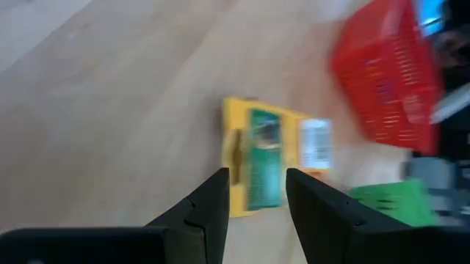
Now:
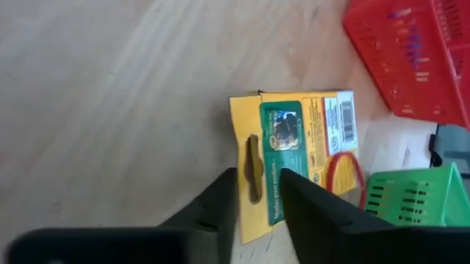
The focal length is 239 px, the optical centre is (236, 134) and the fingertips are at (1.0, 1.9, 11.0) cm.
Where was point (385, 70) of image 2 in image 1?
[363, 104]
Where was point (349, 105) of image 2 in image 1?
[324, 132]
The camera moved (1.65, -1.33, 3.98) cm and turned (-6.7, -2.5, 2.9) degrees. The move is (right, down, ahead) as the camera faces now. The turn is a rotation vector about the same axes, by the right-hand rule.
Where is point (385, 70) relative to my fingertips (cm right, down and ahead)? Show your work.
Match in image 1: (363, 104)
Lens distortion: small
With the camera's turn undone = (363, 104) rotated by (6.7, 2.5, -2.9) degrees = (377, 67)
Parallax in x = 377 - 385 = -8 px, too small to triangulate
Estimated depth ≈ 19.3 cm
Right of the camera ≈ 12.2 cm
Down from the camera ≈ -5.3 cm
Offset = (right, down, depth) - fingertips = (12.2, -5.3, 19.3) - (1.0, 1.9, 11.0) = (11.2, -7.2, 8.3) cm
Is that point where the fingertips would close? no
